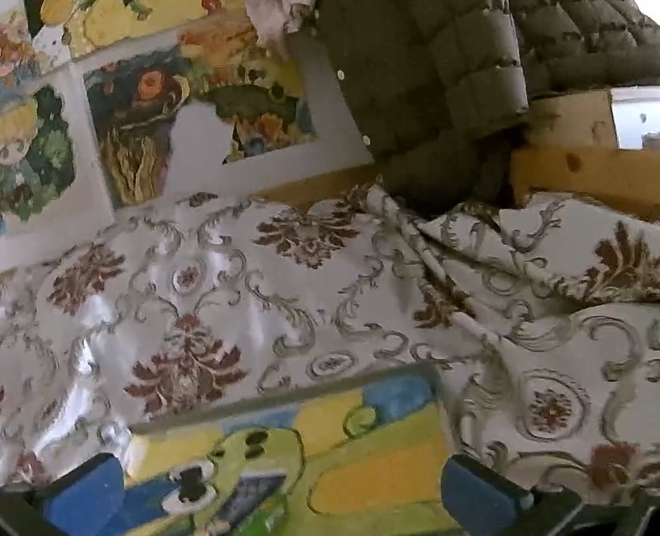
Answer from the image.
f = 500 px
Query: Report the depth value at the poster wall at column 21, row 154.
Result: 109.2 cm
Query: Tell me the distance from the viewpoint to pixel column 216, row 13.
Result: 110.8 cm
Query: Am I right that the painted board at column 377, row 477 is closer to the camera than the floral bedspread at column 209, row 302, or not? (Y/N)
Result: Y
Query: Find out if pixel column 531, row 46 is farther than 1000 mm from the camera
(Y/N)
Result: N
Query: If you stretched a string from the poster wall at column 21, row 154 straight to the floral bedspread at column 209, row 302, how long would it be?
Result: 80.3 cm
